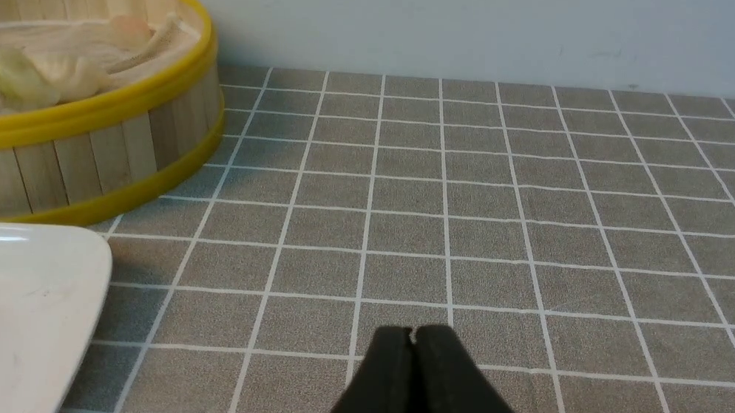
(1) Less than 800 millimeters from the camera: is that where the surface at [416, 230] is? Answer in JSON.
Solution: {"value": true}
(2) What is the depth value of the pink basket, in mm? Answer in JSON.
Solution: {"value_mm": null}
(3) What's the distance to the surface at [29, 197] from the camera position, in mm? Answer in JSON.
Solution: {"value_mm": 363}
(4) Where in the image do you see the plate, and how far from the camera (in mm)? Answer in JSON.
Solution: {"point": [1, 294], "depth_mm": 328}
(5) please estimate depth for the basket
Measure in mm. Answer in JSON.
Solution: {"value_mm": 351}
